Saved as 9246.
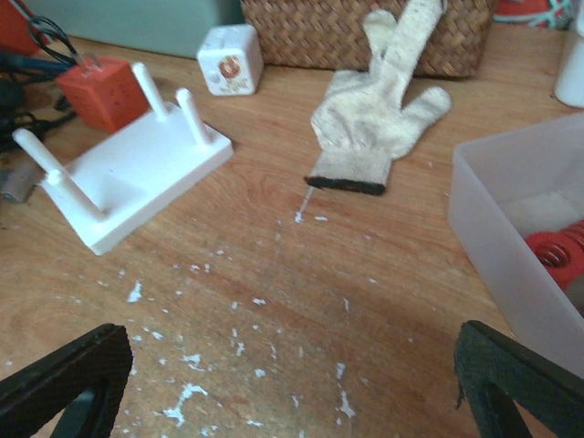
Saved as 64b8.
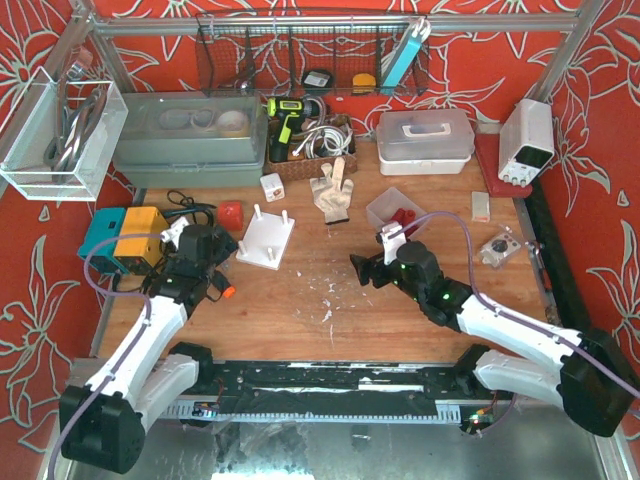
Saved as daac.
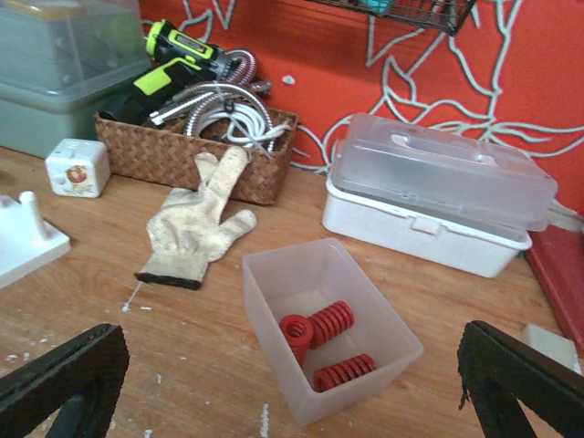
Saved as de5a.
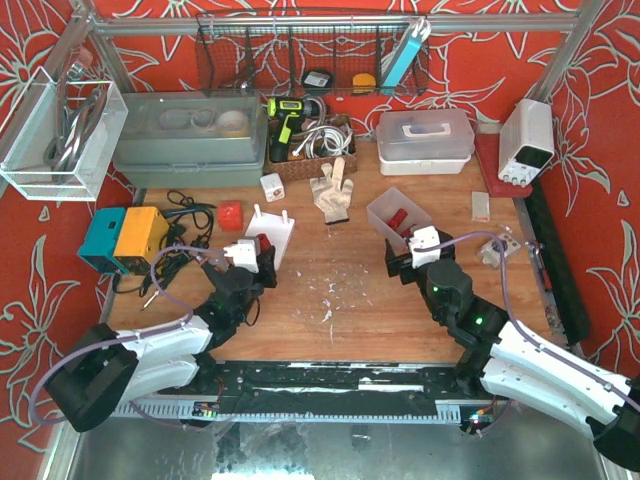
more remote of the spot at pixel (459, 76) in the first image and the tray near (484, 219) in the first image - The spot at pixel (459, 76) in the first image
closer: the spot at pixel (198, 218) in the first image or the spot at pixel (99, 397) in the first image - The spot at pixel (99, 397) in the first image
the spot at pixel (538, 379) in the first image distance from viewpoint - 0.063 meters
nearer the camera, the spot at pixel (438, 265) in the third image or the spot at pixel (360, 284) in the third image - The spot at pixel (360, 284) in the third image
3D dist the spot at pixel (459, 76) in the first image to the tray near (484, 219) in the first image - 0.237 meters
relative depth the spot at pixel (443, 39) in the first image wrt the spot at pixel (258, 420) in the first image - 0.122 meters
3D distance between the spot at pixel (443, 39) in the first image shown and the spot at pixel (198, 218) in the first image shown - 0.284 meters
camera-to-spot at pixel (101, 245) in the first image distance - 0.301 meters
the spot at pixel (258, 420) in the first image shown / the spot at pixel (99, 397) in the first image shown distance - 0.152 meters
